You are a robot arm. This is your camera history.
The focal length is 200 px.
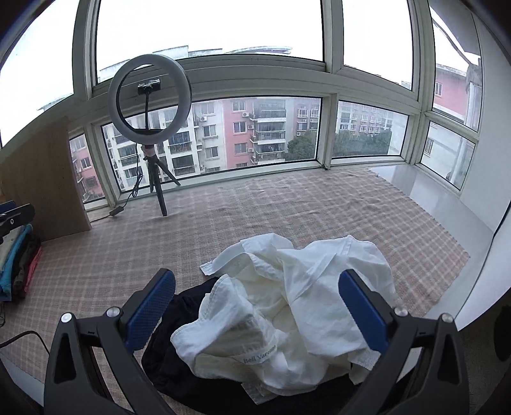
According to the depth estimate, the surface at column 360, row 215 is 0.54 meters from the camera.
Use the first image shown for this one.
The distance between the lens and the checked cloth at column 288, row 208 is 0.58 meters.
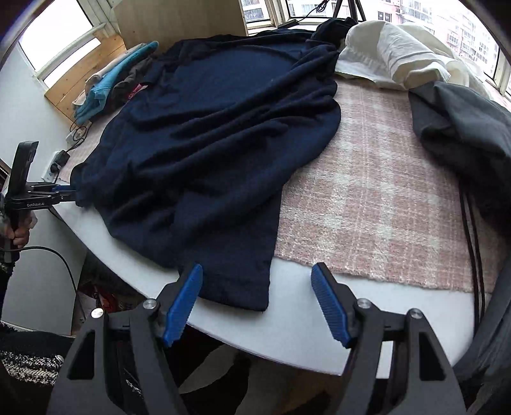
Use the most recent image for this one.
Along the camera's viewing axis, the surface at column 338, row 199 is 0.13 meters out.
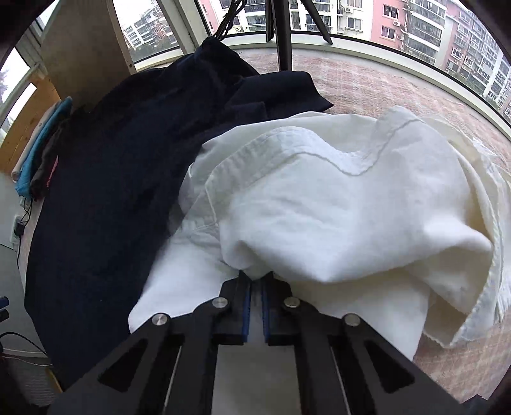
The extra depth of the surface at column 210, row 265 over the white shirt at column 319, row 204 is 0.02 meters.
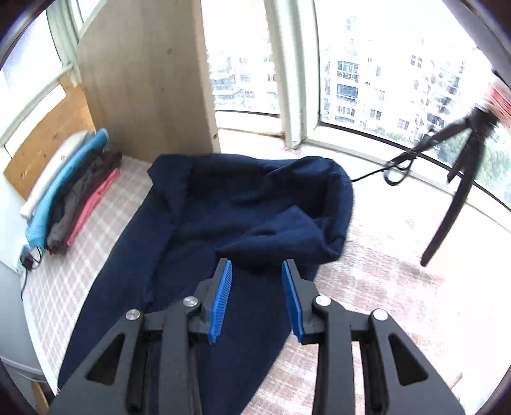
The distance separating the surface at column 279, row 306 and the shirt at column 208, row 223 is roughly 0.13 meters.
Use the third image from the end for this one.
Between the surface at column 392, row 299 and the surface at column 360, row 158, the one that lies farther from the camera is the surface at column 360, row 158.
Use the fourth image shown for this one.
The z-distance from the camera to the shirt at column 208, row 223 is 0.23 meters.
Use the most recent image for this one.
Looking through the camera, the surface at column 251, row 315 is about 0.16 meters away.
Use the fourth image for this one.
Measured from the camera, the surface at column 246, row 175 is 0.25 meters away.
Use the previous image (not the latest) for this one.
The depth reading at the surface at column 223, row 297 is 0.08 meters.
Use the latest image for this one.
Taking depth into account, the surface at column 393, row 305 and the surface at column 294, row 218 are 0.15 meters apart.
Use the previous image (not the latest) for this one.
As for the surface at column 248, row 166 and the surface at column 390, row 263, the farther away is the surface at column 248, row 166.
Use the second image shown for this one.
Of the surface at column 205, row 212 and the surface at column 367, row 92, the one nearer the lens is the surface at column 205, row 212.
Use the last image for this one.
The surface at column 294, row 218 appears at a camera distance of 0.19 meters.
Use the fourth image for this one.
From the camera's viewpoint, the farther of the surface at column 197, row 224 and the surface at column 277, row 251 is the surface at column 197, row 224.
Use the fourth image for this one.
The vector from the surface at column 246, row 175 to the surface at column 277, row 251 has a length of 0.12 meters.
